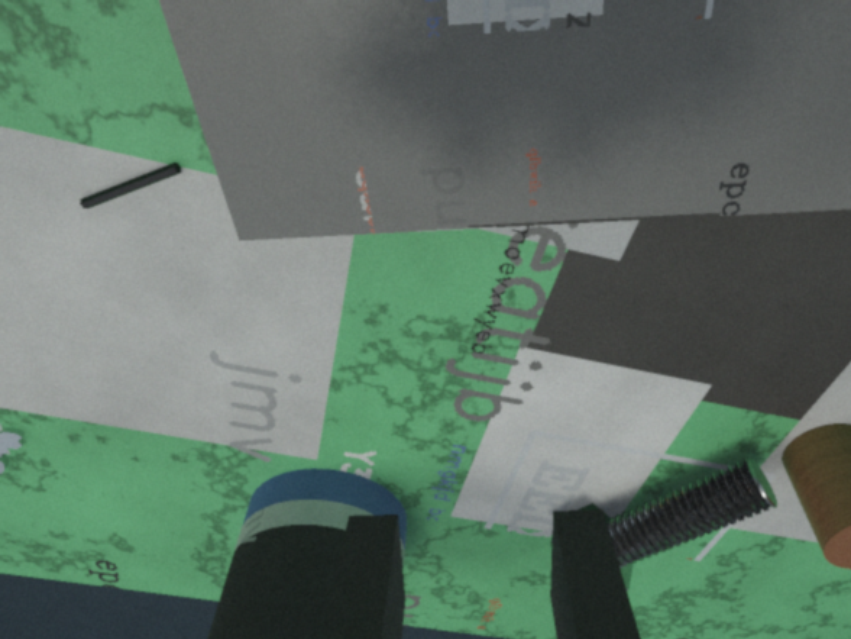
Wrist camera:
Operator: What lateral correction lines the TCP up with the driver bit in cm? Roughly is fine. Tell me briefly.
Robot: 9 cm left to line up with the driver bit.
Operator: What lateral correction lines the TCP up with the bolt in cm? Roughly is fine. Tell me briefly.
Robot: 8 cm right to line up with the bolt.
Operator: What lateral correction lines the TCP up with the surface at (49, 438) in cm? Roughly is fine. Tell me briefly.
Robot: 16 cm left to line up with the surface at (49, 438).
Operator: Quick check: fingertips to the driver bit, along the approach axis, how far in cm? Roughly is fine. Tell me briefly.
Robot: About 11 cm.
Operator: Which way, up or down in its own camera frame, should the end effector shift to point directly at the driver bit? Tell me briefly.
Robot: Head up to aim at the driver bit.
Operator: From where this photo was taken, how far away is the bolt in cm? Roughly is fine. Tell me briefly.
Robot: Roughly 24 cm from the viewpoint.
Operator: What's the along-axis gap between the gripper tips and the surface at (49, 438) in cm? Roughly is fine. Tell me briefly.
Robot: 15 cm in the pointing direction.
